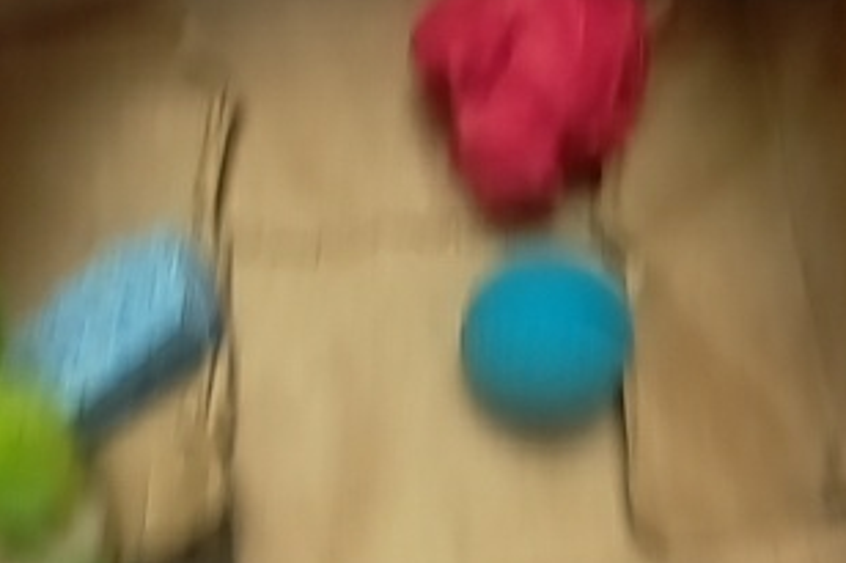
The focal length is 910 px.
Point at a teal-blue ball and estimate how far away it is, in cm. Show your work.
Location: (547, 319)
Opposite edges: (462, 337), (630, 337)
Span in the image = 630 - 462 = 168 px
Real span ≈ 3.8 cm
Distance = focal length × real span / span in the image = 910 × 3.8 / 168 = 20.6 cm
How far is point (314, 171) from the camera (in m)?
0.24
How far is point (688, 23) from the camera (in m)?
0.24
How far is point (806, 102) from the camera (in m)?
0.23
